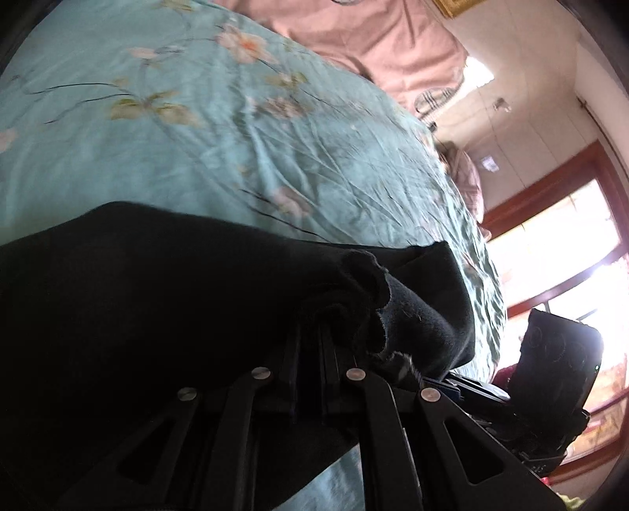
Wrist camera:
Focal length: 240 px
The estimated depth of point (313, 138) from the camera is 9 in.
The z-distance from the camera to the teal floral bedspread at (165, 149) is 5 in.
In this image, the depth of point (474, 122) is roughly 41 in.
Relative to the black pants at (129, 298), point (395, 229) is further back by 7 in.
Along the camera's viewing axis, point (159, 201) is 5 in out.
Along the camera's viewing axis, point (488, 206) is 58 in out.
